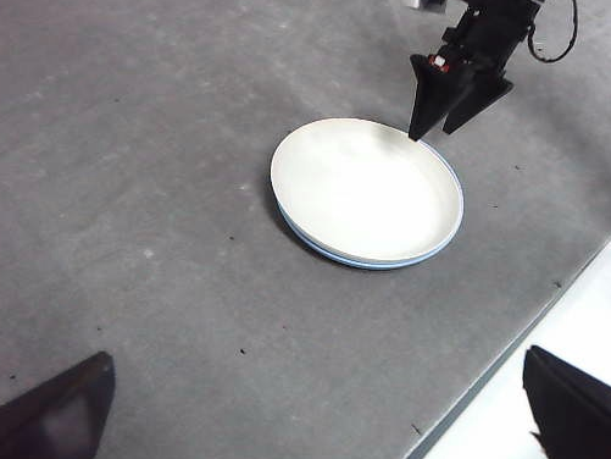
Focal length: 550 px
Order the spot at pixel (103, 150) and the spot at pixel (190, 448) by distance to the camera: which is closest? spot at pixel (190, 448)
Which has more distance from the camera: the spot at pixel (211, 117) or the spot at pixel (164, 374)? spot at pixel (211, 117)
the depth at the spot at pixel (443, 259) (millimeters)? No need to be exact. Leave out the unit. 561
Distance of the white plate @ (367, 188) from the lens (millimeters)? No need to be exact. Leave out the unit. 595
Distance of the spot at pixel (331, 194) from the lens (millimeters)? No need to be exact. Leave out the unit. 583
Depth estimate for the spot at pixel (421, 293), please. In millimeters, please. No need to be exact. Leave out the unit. 533
